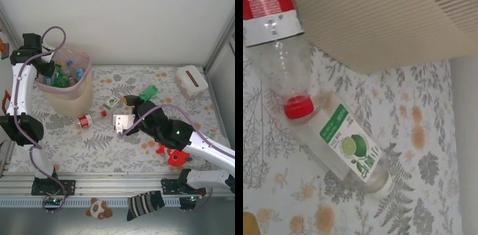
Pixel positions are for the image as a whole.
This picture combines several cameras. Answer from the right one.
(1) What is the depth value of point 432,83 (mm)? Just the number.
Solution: 659
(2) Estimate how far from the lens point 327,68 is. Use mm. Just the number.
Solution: 482
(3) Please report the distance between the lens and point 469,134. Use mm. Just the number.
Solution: 730
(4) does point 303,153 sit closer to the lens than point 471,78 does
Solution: yes
